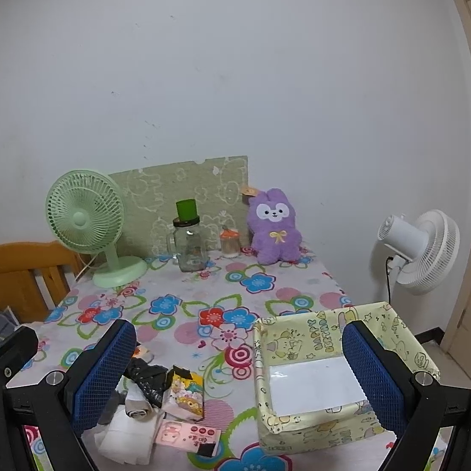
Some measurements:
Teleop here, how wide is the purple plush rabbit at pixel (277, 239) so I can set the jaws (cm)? 12 cm
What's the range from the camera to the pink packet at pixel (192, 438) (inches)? 10 in
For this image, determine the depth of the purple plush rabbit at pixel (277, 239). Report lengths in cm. 69 cm
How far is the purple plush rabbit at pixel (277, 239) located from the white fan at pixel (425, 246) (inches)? 19 in
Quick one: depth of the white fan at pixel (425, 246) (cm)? 66 cm
